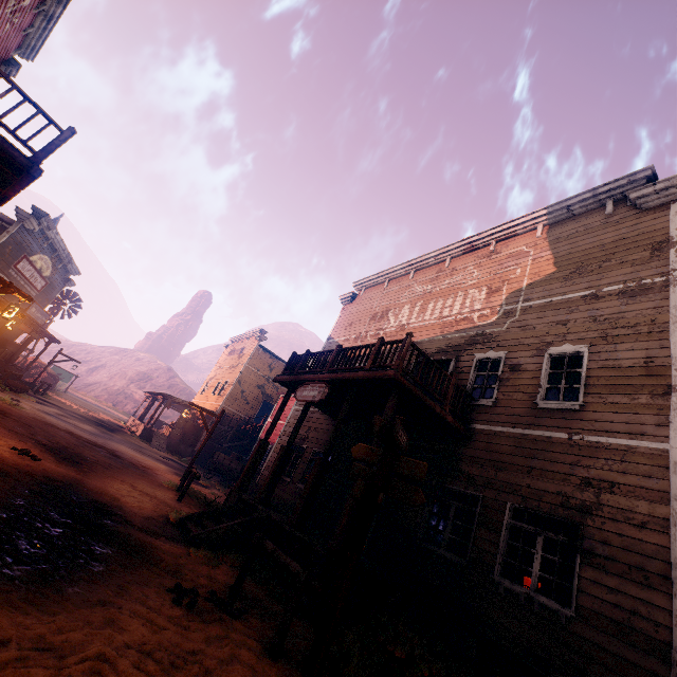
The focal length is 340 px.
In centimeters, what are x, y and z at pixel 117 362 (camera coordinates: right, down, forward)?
(-5188, 560, 7962)

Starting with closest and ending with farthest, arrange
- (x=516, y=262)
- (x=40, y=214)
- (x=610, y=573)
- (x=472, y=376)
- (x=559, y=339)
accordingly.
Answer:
(x=610, y=573), (x=559, y=339), (x=472, y=376), (x=516, y=262), (x=40, y=214)

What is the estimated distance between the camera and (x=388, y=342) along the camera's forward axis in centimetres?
860

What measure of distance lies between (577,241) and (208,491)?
17325 mm

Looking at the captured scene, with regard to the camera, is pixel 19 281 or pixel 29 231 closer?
pixel 29 231

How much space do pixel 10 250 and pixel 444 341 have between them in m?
23.4

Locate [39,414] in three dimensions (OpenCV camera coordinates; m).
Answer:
(-12.82, 3.25, 14.52)

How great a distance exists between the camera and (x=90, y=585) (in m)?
3.83

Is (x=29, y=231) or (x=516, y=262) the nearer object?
(x=516, y=262)

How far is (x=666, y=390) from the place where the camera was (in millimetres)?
6504

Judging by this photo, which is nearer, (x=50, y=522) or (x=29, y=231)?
(x=50, y=522)

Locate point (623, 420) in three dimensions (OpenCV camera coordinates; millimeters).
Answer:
(5672, 1631, 6734)

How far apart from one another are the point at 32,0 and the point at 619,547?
21.6m

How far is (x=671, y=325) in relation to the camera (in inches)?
278

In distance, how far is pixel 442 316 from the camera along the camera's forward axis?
41.6 ft

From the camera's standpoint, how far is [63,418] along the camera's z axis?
16922 millimetres

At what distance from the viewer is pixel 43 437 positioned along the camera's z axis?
34.1 feet

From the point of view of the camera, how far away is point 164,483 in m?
12.1

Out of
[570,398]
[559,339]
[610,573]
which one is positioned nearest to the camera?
[610,573]

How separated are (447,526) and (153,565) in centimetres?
627

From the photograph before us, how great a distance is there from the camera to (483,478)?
8.10 meters

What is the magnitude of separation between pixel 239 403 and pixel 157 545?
24594 millimetres

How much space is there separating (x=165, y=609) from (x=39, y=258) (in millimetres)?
25749
